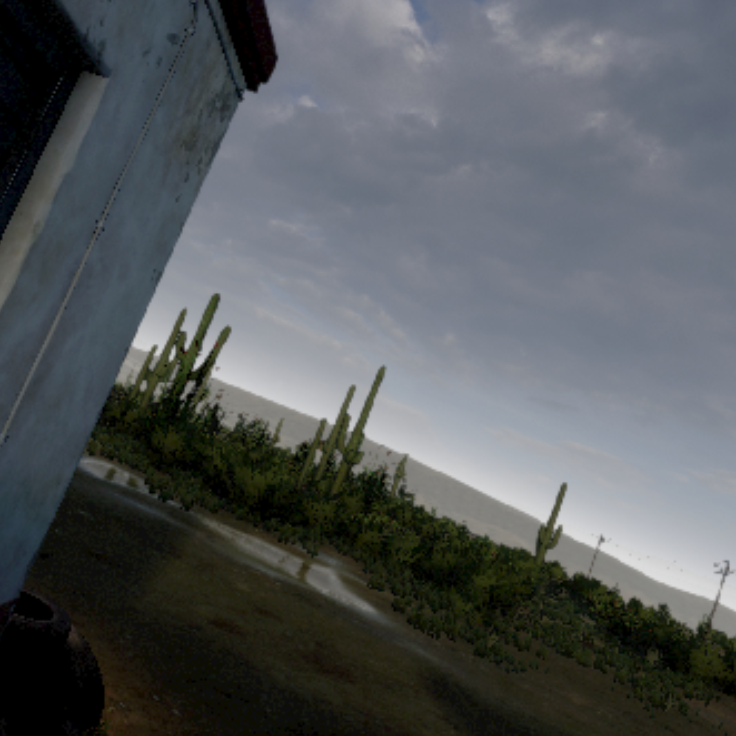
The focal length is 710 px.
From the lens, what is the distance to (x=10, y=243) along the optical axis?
8.14 feet

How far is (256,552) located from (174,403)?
1400cm

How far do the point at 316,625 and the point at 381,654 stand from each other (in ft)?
3.48

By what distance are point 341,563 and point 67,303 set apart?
798 inches

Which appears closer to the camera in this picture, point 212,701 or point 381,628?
point 212,701

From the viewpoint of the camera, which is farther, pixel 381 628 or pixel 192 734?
pixel 381 628

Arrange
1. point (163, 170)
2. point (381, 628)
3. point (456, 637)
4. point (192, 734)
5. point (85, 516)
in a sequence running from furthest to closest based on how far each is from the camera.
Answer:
point (456, 637) > point (381, 628) > point (85, 516) > point (192, 734) > point (163, 170)

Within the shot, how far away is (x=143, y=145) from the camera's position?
3079mm

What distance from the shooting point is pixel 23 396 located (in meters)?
2.86

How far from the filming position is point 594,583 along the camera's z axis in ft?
170

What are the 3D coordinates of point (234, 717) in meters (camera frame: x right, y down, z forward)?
(-1.24, 3.10, 6.53)

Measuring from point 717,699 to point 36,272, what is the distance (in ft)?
95.6

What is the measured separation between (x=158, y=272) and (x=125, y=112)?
1174 millimetres

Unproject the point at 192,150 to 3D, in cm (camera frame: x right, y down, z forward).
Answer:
(-95, -117, 364)

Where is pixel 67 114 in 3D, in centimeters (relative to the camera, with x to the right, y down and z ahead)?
(-117, -99, 255)

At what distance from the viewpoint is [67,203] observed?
104 inches

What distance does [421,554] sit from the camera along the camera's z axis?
2697 cm

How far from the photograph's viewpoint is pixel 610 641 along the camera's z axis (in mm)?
33820

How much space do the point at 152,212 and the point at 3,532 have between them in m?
1.71

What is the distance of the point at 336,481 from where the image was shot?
47.7 meters

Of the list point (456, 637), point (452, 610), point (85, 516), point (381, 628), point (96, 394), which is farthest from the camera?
point (452, 610)

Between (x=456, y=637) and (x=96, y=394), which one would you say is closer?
(x=96, y=394)

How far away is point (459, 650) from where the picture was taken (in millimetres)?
15845
